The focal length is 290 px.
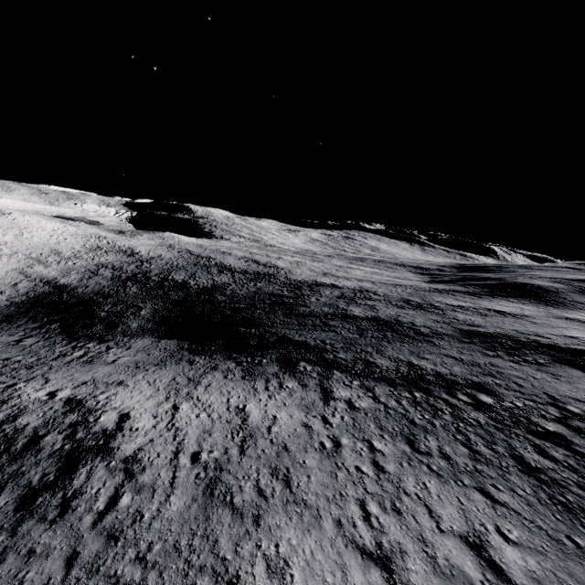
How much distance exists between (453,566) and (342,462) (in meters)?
5.06

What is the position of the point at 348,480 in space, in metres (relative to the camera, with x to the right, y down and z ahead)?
(2.27, 7.58, 11.80)

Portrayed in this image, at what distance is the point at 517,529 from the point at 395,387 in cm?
1103

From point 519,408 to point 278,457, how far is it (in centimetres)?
1516

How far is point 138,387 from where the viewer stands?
70.9ft

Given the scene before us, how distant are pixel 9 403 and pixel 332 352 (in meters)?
24.1

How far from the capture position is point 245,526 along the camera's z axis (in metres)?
9.56

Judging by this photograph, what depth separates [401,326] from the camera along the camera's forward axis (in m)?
37.2

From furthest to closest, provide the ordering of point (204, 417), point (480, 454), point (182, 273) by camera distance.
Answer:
point (182, 273) → point (204, 417) → point (480, 454)

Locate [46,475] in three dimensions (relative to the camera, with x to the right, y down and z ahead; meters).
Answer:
(-9.96, 7.41, 11.83)

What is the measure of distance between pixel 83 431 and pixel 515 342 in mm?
37606

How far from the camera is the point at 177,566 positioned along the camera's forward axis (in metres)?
8.25

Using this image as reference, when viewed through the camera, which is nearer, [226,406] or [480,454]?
[480,454]

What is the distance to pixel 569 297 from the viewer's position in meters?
62.8

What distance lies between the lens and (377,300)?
5409cm

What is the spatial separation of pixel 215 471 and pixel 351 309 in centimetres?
3692

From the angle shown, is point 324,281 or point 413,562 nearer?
point 413,562

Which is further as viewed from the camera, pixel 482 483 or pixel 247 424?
pixel 247 424

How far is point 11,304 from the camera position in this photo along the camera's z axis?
5141 cm

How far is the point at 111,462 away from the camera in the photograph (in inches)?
502

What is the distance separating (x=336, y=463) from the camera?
12.8 metres

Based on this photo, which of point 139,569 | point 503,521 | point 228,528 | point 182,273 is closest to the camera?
point 139,569

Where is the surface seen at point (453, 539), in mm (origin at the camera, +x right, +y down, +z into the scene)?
(5171, 7925, 9375)
